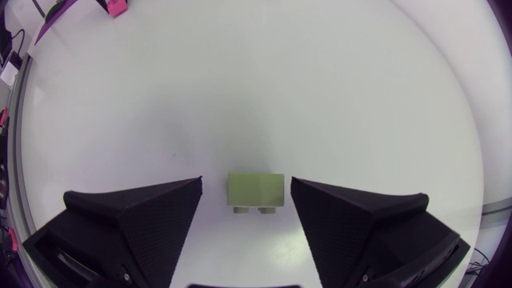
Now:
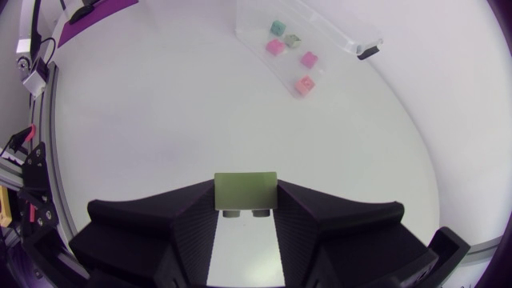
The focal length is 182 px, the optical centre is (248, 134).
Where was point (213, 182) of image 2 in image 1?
on the gripper
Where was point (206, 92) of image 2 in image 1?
[146, 9]
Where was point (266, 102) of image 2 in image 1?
out of view
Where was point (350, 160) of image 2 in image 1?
[359, 52]
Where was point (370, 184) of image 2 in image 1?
[401, 90]
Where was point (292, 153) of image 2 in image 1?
[257, 38]
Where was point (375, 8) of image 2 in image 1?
out of view
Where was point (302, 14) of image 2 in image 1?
out of view
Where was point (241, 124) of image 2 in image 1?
[180, 22]
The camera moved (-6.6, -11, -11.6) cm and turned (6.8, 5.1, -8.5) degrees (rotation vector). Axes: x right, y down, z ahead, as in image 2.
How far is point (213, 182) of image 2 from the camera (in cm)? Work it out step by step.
In image 1: it moves with the camera, so can't triangulate
Estimated depth ~ 9.0 cm
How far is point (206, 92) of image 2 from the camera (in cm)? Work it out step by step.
In image 1: (146, 9)
Lens distortion: too large to triangulate
Estimated depth ~ 31.7 cm
